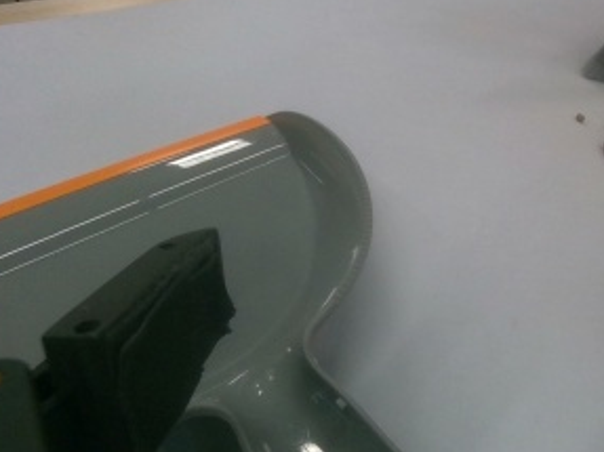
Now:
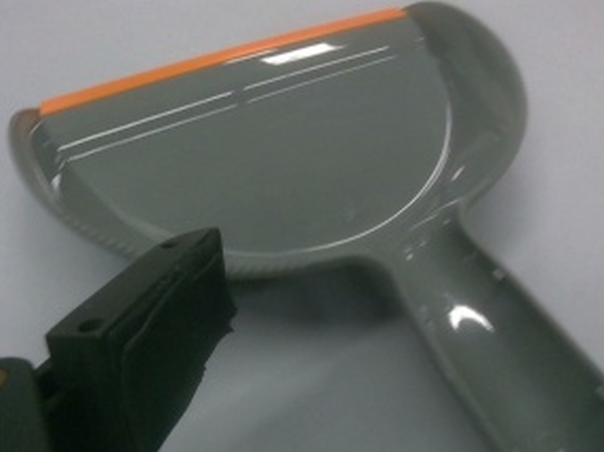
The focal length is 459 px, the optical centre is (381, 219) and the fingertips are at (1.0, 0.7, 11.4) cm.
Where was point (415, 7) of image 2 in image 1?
[276, 116]
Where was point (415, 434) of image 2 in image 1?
out of view
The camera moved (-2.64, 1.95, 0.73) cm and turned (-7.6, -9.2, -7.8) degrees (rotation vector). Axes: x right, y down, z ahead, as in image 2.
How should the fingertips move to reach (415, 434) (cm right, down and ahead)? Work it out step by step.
Same point in image 1: out of view, so can't triangulate
Depth by eye: about 12.5 cm
Right of the camera = (x - centre x) * depth / focal length = (415 - 381) * 12.5 / 459 = 0.9 cm
Down from the camera = (y - centre y) * depth / focal length = (434 - 219) * 12.5 / 459 = 5.9 cm
From the fingertips = (right, down, depth) - fingertips = (0.9, 5.9, 12.5) - (1.0, 0.7, 11.4) = (-0.1, 5.2, 1.1) cm
Would the fingertips close on that exact spot? no
